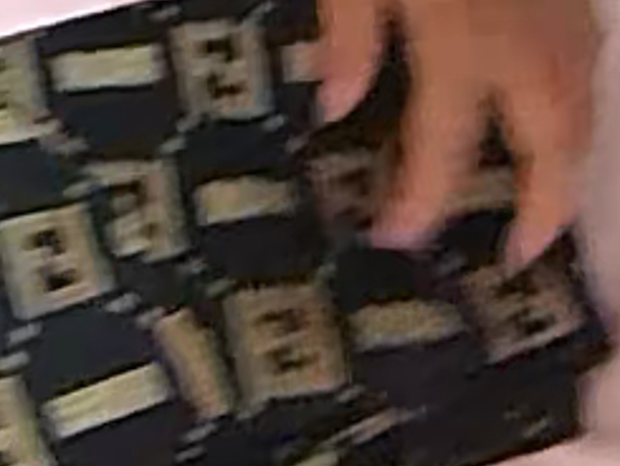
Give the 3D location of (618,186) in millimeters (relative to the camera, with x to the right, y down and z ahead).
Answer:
(118, -18, 556)

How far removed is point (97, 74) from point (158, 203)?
5.2cm

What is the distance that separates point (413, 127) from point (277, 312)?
0.077 meters

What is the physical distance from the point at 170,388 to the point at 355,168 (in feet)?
0.344

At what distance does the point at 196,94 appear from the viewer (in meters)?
0.504

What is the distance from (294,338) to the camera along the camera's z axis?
0.480 metres

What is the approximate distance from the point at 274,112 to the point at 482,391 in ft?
0.406

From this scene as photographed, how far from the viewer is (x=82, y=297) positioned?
0.478 metres

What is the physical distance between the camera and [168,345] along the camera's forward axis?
0.478 metres

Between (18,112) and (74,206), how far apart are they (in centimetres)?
3.7

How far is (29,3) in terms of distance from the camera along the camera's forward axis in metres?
0.574

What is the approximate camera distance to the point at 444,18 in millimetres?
444

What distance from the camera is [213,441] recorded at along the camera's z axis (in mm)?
487

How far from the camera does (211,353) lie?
1.573 feet

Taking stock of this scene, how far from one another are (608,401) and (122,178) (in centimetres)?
19.8

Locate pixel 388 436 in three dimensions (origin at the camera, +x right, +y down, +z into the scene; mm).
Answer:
(28, 73, 528)

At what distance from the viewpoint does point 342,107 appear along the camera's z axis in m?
0.488

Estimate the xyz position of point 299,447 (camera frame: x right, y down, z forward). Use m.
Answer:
(-0.004, 0.073, 0.498)
